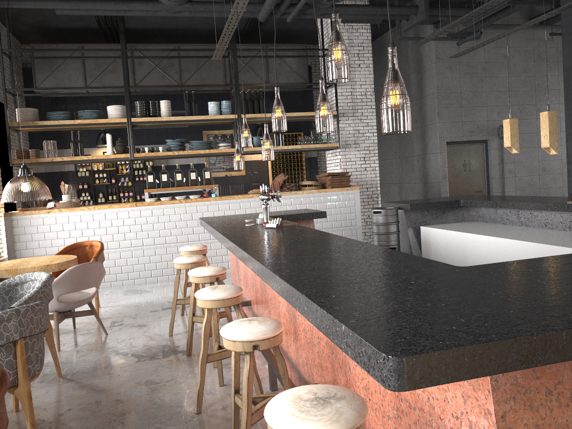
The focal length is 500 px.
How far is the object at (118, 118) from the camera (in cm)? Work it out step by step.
Edges: (108, 118), (125, 118)
True span: about 30.4 cm
Span in the image = 125 - 108 = 17 px
Distance from the camera = focal length * true span / span in the image = 500 * 30.4 / 17 = 894.1 cm
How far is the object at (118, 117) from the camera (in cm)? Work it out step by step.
Edges: (108, 117), (126, 118)
True span: about 32.0 cm
Span in the image = sqrt((126 - 108)^2 + (118 - 117)^2) = 18 px
Distance from the camera = focal length * true span / span in the image = 500 * 32.0 / 18 = 888.9 cm
